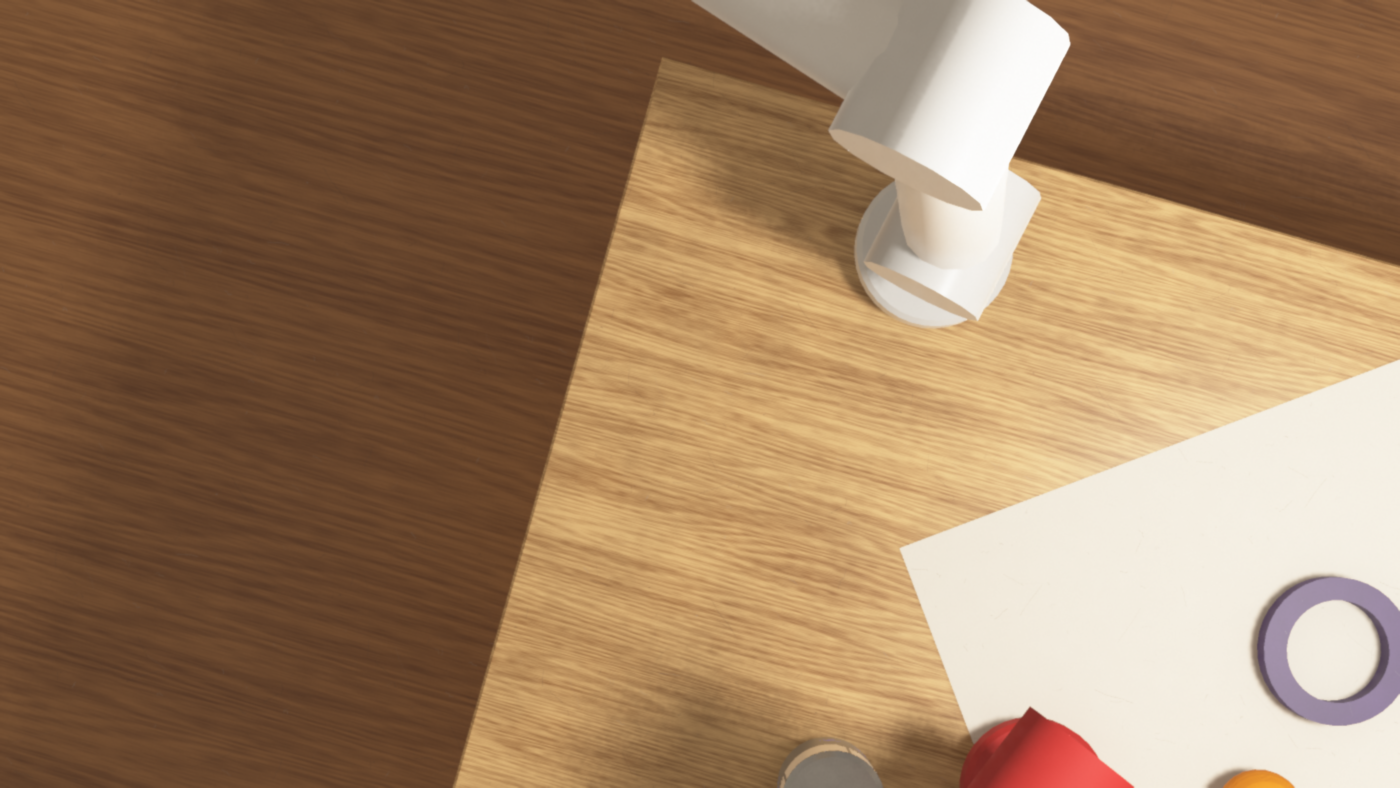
[request] Point <918, 315> is how far from point <1022, 143>? Report lengths in meters. Digits only.
[reply] 0.76
[request] Determine whether point <722, 16> is positioned at a distance of less than 0.8 m from the camera. Write 1 for yes and 0 for no.
[reply] 0
[request] What's the 3D distance point <967, 103> to point <939, 320>? Report lengths in meters. Digits only.
[reply] 0.64
[request] Depth check: which is nearer the camera, point <1022, 143> or point <842, 81>?
[reply] point <842, 81>
[request] Need the farther of point <967, 103> and point <1153, 341> from the camera.
[reply] point <1153, 341>
[request] What's the camera depth reading for point <918, 315>? Report lengths in meters. Digits only.
[reply] 1.89
